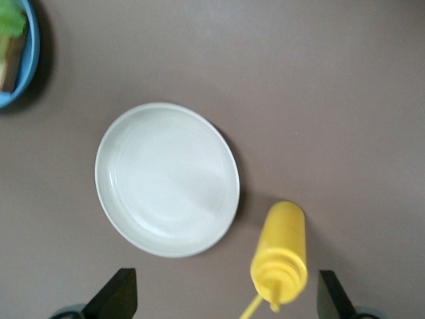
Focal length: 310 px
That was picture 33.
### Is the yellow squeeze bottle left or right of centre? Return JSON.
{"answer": "right"}

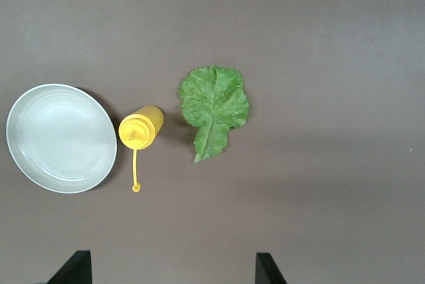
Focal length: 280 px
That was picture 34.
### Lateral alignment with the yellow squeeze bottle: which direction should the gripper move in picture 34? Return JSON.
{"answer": "left"}

